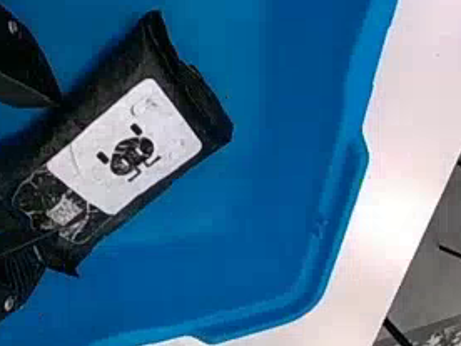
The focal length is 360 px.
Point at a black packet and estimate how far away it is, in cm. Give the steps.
Location: (67, 183)
Endpoints: (49, 111), (134, 213)
Span in the image = √((134 - 49)² + (213 - 111)²) = 133 px
True span ≈ 7.2 cm
Distance = focal length × true span / span in the image = 360 × 7.2 / 133 = 19.5 cm
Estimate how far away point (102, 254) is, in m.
0.24
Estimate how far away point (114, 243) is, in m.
0.25
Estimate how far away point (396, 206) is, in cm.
32.7
